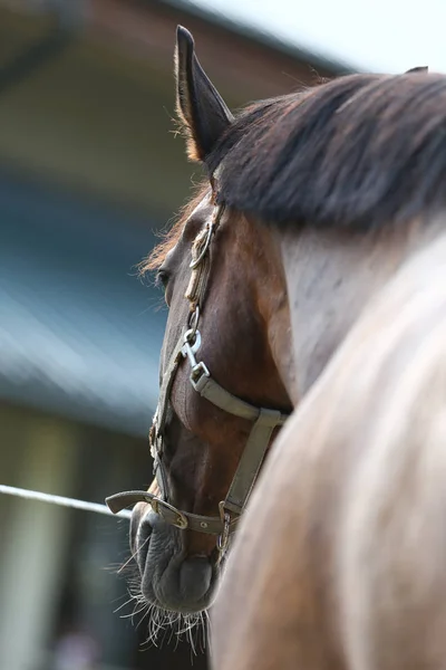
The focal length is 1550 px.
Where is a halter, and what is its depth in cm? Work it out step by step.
Pixel: (216, 399)
Endpoints: (216, 204), (220, 556)
Apparent span = √((220 − 216)² + (556 − 204)²) = 352 px
Physical span ≈ 47.0 cm
Depth = focal length × physical span ÷ apparent span = 1550 × 47.0 ÷ 352 = 207.0 cm
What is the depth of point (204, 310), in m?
2.040
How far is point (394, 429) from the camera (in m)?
1.349
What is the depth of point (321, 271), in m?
1.705
